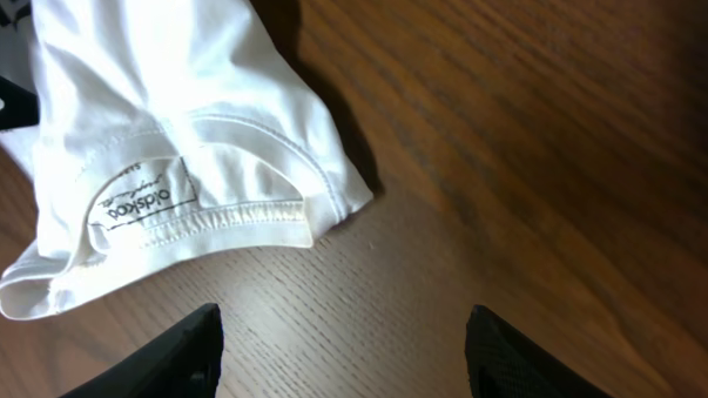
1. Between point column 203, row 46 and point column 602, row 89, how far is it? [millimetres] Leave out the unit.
182
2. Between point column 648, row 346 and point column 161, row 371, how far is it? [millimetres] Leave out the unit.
195
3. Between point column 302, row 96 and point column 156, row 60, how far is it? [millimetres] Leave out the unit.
75
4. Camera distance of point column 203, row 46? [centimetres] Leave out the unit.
17.2
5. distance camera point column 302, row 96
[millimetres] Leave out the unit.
173
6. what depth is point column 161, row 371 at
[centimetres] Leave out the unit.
6.4
